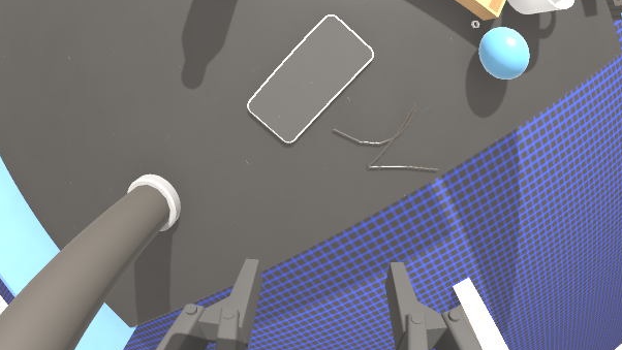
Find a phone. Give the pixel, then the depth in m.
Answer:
(310, 78), 0.350 m

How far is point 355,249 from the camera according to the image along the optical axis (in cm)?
142.4

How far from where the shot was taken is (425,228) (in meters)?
1.370

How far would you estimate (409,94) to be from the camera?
1.175ft

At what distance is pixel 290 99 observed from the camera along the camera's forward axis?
36.0 centimetres

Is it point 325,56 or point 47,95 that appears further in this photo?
point 47,95

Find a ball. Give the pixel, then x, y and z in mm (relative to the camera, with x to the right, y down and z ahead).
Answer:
(503, 53), at (218, -139, 275)

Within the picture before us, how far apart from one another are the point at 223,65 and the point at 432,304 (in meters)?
1.696

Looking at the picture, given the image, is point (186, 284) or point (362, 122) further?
point (186, 284)

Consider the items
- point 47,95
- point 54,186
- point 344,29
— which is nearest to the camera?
point 344,29

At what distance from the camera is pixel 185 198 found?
424 millimetres

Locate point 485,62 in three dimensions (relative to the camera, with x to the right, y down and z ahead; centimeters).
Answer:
(20.9, -13.5, 30.4)

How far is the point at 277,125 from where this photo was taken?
1.221 ft

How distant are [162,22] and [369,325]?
5.826 ft

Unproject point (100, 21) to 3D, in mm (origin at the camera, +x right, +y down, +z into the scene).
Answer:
(-312, -228, 331)

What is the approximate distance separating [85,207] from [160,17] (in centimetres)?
36.0

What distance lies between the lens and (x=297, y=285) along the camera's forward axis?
152.0cm

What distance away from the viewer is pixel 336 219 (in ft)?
1.391

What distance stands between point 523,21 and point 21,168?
930mm
